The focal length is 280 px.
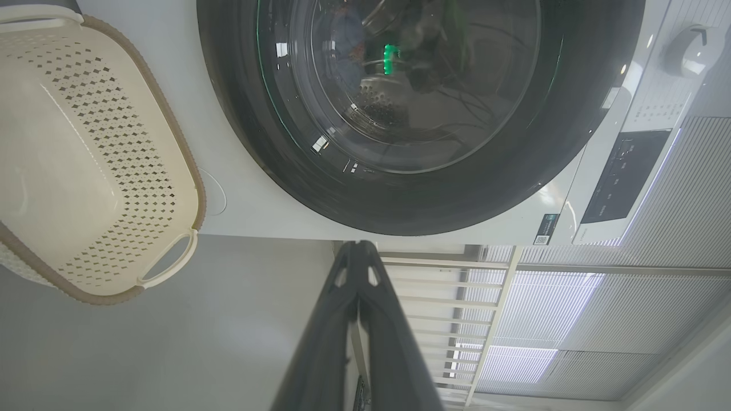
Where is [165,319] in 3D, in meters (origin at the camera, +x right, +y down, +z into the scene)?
(-0.365, 0.220, 0.499)

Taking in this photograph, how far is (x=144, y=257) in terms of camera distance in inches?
14.18

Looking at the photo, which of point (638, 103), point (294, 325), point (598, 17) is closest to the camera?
point (598, 17)

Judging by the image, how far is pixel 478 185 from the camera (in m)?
0.366

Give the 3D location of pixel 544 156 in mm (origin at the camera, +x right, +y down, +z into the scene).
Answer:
(211, -50, 325)

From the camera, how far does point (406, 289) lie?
175.7 cm

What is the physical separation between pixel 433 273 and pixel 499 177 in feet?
4.571

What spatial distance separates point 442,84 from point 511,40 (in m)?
0.091

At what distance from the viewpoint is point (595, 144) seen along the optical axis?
336 millimetres

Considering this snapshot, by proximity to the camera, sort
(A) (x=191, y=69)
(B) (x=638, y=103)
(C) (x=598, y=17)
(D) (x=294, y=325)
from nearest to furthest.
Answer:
(C) (x=598, y=17) → (B) (x=638, y=103) → (A) (x=191, y=69) → (D) (x=294, y=325)

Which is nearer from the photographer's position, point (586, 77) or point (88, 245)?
point (586, 77)

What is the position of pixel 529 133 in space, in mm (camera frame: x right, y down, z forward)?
(195, -78, 329)

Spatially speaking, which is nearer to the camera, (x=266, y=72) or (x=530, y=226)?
(x=266, y=72)

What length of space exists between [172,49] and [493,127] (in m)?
0.427

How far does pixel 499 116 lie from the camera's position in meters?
0.344

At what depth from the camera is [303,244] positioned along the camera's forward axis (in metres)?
1.137

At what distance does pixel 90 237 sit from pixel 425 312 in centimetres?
173.7

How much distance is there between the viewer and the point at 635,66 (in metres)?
0.280

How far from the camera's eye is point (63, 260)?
1.123 feet

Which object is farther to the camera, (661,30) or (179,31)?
(179,31)

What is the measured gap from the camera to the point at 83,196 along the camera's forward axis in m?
0.376

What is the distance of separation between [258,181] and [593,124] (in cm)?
44.9

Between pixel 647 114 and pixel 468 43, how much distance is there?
223 millimetres
